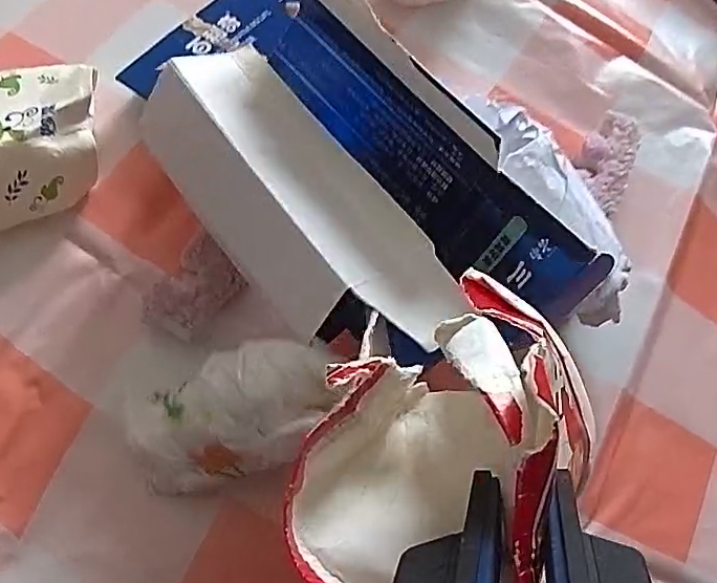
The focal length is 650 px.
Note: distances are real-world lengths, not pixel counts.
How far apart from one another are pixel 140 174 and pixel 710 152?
27.6 centimetres

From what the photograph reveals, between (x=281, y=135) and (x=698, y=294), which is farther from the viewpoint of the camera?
(x=698, y=294)

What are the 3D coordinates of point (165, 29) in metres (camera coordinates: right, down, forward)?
(-0.100, -0.125, 0.288)

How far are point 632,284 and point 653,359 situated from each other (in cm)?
3.5

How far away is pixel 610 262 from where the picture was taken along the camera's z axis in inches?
7.99

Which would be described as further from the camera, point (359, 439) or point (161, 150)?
point (161, 150)

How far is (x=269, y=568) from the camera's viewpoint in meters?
0.20

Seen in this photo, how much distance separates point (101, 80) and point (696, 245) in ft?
0.96

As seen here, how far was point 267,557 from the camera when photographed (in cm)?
20.2

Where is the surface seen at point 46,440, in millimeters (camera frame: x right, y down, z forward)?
(-114, 49, 207)

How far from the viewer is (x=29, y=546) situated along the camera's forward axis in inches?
7.52

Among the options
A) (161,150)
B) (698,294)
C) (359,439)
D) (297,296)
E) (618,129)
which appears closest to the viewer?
(359,439)

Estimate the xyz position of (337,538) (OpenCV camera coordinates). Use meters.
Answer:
(-0.006, 0.050, 0.127)

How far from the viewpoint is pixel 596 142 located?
0.971 feet

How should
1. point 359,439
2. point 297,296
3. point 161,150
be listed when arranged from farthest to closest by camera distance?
point 161,150, point 297,296, point 359,439

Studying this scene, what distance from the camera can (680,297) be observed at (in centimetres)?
26.6

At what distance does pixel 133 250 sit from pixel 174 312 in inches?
1.26

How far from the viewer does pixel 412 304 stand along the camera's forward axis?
0.18m

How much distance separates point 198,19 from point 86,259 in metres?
0.12

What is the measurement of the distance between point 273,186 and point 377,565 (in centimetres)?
11.4

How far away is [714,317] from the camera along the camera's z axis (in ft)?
0.87

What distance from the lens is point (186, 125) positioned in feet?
0.66

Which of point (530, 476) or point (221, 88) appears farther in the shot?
point (221, 88)
